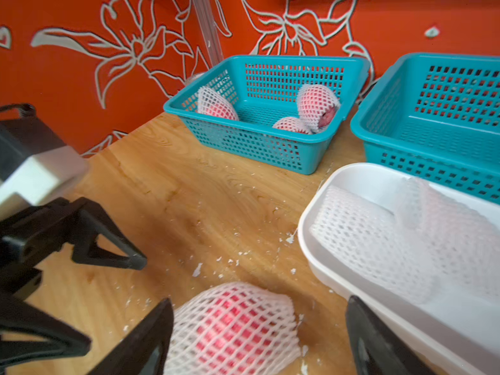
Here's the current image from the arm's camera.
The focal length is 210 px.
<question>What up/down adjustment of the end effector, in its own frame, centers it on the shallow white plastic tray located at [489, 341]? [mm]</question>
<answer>Down 130 mm.</answer>
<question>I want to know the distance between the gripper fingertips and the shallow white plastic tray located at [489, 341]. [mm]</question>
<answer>263 mm.</answer>
